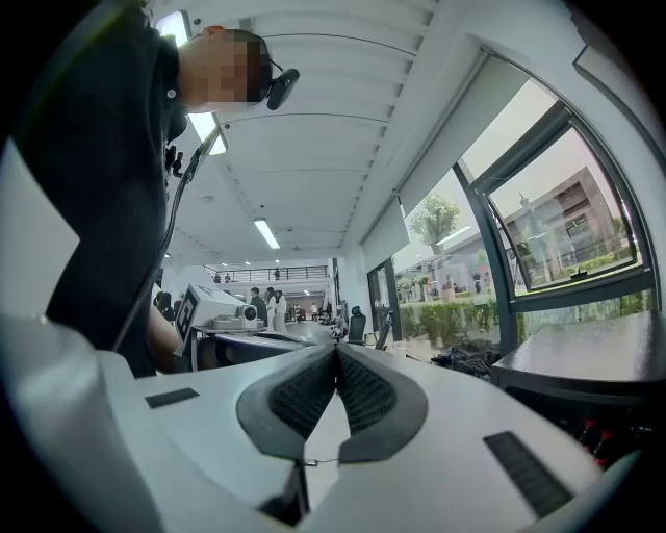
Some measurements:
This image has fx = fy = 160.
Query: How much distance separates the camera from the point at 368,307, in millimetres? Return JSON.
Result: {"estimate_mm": 3108}
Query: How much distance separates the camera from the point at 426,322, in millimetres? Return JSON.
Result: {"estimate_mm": 1701}
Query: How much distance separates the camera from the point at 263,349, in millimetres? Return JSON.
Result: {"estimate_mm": 126}
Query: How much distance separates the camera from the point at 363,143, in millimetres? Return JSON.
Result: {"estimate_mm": 1603}
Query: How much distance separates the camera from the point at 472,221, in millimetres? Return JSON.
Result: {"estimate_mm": 1041}
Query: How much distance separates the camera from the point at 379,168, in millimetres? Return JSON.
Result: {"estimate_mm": 1823}
